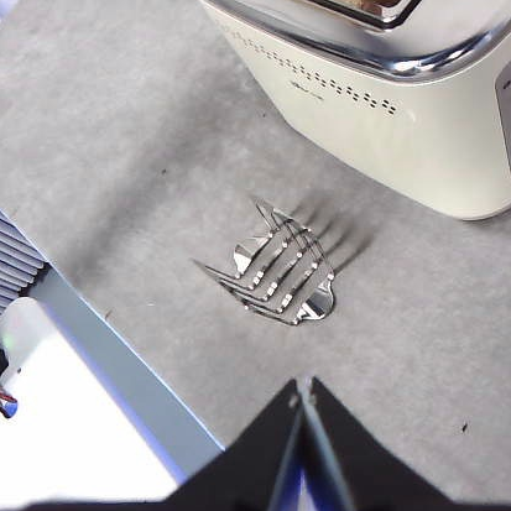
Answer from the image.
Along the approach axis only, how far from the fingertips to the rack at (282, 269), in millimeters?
Around 351 millimeters.
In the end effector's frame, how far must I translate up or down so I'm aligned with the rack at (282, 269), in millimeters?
Down 89 millimeters.
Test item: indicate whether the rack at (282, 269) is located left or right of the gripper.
Left.
